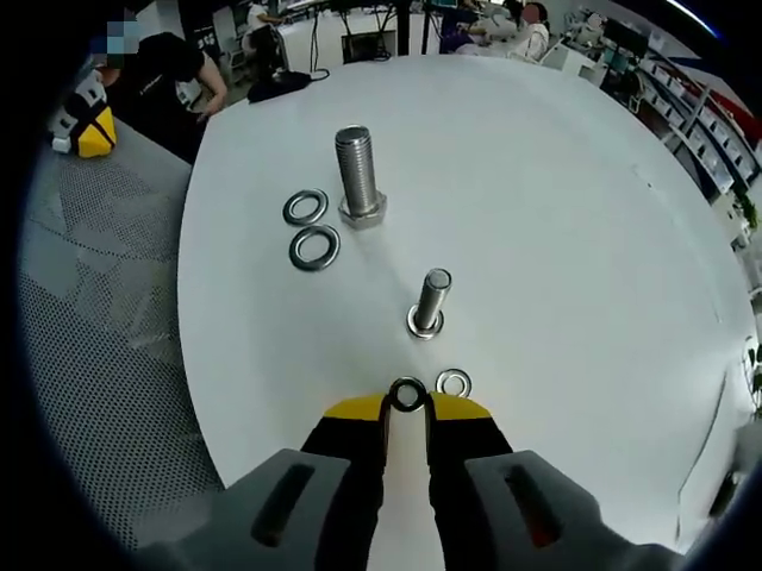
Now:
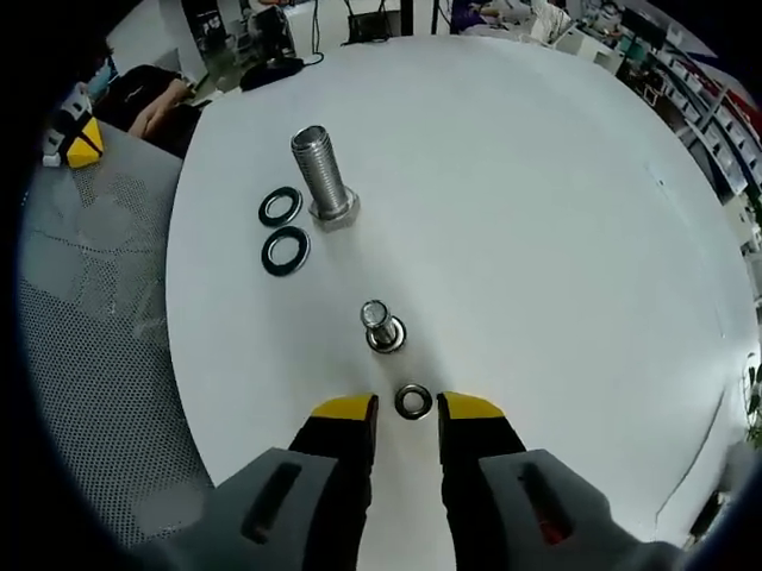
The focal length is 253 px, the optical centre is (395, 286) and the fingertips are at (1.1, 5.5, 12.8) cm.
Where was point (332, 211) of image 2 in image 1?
[363, 209]
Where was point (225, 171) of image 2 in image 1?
[241, 174]
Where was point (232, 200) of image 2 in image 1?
[248, 204]
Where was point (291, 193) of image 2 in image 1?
[315, 195]
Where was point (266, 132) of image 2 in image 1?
[280, 139]
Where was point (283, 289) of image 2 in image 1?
[311, 285]
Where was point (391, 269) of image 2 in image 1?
[419, 266]
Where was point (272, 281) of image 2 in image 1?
[300, 277]
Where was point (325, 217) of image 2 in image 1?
[356, 214]
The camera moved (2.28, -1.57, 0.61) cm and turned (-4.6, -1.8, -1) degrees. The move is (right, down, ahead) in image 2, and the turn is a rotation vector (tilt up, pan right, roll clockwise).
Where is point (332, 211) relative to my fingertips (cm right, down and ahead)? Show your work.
Same point in image 1: (363, 209)
Lens distortion: small
Without the rotation = (363, 209) rotated by (4.6, 1.8, 1) degrees = (372, 186)
Parallax in x = 372 - 332 = 40 px
Pixels from centre = 372 - 395 = -23 px
Depth = (focal length * move right - pixels from centre * move ahead) / parallax = (253 * 2.28 - (-23) * 0.61) / 40 = (576.84 - (-14.03)) / 40 = 590.87 / 40 = 14.8 cm
Right of the camera: about -3.9 cm
Down from the camera: about -4.7 cm
From the fingertips = (right, down, depth) - fingertips = (-3.9, -4.7, 14.8) - (1.1, 5.5, 12.8) = (-5.0, -10.2, 2.0) cm
If I closed now, would that point be between the fingertips? no
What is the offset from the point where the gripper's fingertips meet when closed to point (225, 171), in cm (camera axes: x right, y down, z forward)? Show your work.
Same point in image 1: (241, 174)
Lens distortion: too large to triangulate
Estimated depth: about 18.5 cm
Right of the camera: about -16.4 cm
Down from the camera: about -11.1 cm
From the fingertips = (right, down, depth) - fingertips = (-16.4, -11.1, 18.5) - (1.1, 5.5, 12.8) = (-17.5, -16.6, 5.7) cm
If I closed now, would that point be between the fingertips? no
